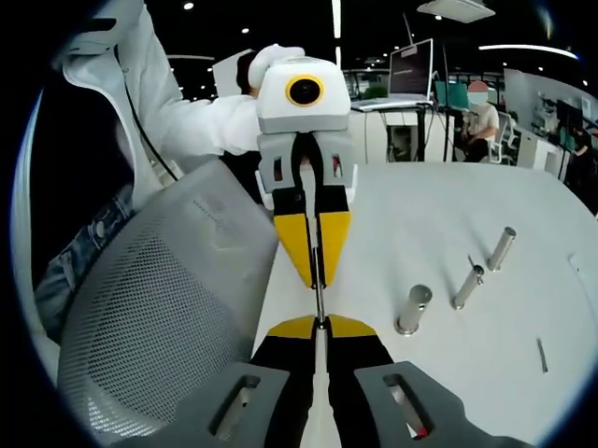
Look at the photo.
Q: Find the distance between the spot at pixel (143, 223) and the camera.
A: 6.5 inches.
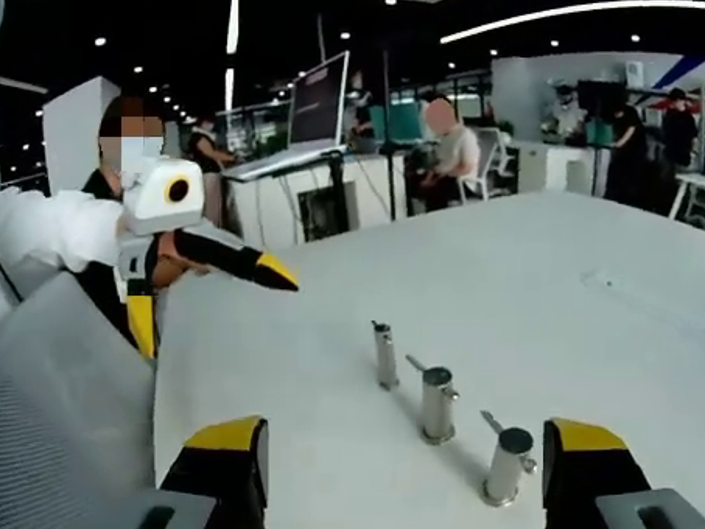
Q: Find the distance between the spot at pixel (420, 280) and the camera.
A: 18.2 inches.
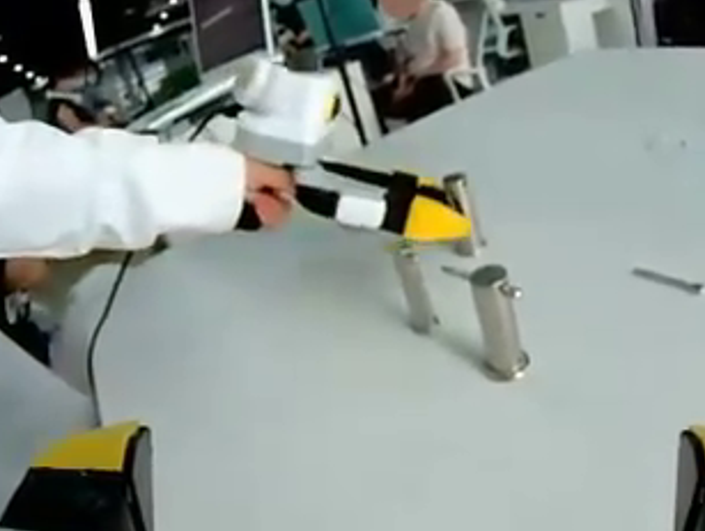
Q: Find the distance between the spot at pixel (343, 458) and the camera.
A: 9.6 inches.
